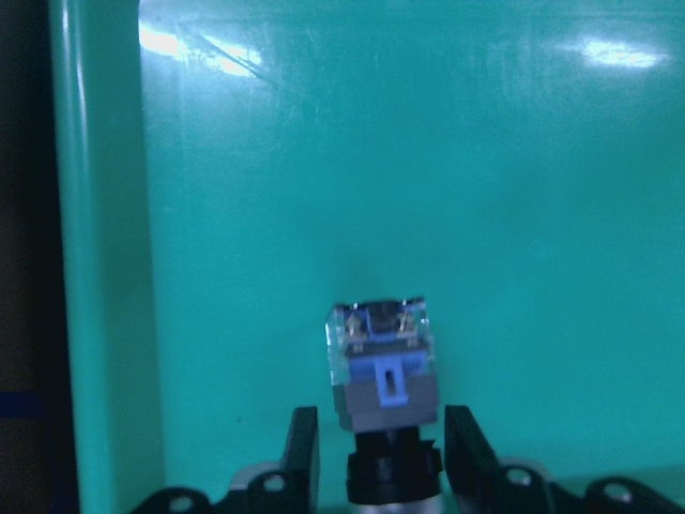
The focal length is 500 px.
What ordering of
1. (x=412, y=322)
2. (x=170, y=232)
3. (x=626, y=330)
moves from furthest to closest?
(x=626, y=330) > (x=170, y=232) > (x=412, y=322)

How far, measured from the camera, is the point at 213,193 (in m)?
0.186

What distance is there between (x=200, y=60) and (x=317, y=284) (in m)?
0.093

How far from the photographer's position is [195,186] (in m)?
0.186

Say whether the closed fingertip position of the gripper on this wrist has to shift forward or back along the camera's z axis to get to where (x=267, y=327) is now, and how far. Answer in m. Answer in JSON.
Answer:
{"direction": "forward", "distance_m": 0.031}

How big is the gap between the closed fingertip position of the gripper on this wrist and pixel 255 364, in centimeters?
5.8

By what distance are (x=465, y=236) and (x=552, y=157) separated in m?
0.047

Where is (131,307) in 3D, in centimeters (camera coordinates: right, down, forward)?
(-7.5, 1.8, 17.5)

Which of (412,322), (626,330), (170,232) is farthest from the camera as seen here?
(626,330)

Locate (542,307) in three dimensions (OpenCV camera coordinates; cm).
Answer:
(8.0, 2.1, 20.3)

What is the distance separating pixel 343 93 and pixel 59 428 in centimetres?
16.2

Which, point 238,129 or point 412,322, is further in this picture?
point 238,129

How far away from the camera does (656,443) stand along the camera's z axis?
212 mm

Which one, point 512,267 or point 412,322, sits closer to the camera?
point 412,322

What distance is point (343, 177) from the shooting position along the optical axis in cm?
19.1

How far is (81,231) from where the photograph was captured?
159mm

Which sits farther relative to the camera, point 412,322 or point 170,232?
point 170,232

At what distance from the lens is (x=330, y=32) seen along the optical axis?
0.613 ft

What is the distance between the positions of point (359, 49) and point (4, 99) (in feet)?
0.409

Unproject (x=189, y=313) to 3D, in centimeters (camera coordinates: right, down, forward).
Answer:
(-5.8, 2.1, 18.8)

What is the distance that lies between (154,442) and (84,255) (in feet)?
0.245

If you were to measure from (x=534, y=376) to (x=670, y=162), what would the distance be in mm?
105

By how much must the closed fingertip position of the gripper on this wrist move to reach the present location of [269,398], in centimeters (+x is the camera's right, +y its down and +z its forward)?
(-4.1, -0.3, 3.3)

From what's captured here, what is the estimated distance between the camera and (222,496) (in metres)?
0.193

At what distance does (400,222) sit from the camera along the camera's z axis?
19.5 cm

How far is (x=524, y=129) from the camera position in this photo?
197 mm

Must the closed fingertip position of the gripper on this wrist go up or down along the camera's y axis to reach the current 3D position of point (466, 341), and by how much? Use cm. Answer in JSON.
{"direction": "up", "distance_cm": 2.4}
